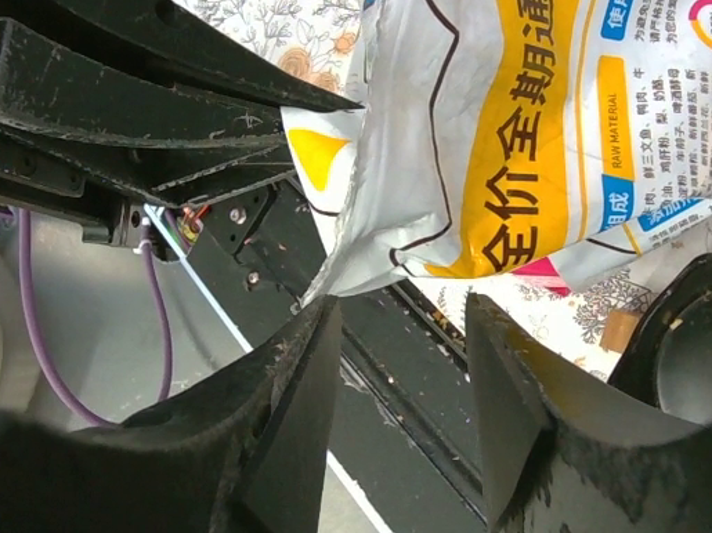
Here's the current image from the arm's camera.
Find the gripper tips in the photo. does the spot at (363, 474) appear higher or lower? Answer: The spot at (363, 474) is lower in the photo.
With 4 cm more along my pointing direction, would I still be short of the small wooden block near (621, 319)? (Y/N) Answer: Y
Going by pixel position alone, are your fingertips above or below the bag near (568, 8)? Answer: The fingertips appear below the bag near (568, 8) in the photo.
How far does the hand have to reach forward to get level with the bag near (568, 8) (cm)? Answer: Approximately 8.1 cm.
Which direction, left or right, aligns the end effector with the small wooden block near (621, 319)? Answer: Right, no doubt.
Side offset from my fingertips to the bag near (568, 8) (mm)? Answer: My estimate is 49 mm right.
